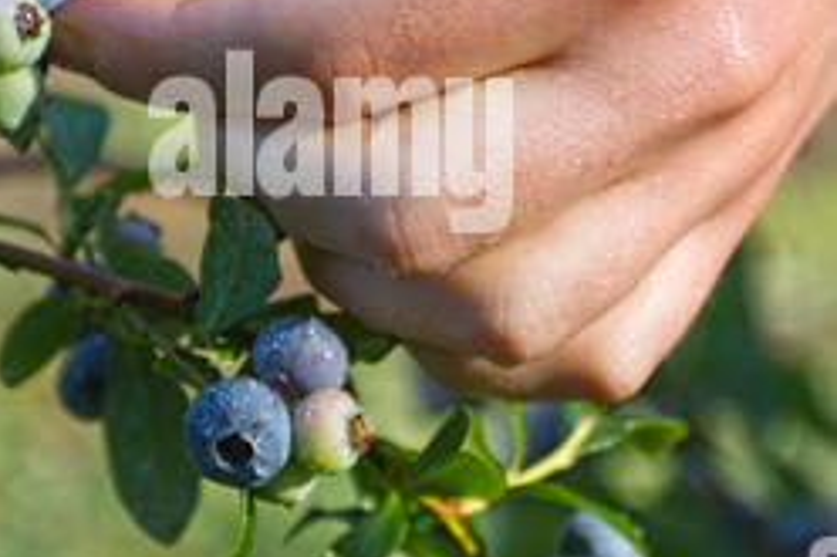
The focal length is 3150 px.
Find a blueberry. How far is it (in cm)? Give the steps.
Pixel: (237, 433)
Opposite edges: (207, 389), (271, 477)
Size in pixels = √((271 - 207)² + (477 - 389)²) = 109 px
Real size ≈ 1.3 cm
Depth = focal length · real size / size in pixels = 3150 · 1.3 / 109 = 37.6 cm
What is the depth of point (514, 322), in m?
0.394
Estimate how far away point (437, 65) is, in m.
0.382
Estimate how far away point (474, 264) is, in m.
0.392
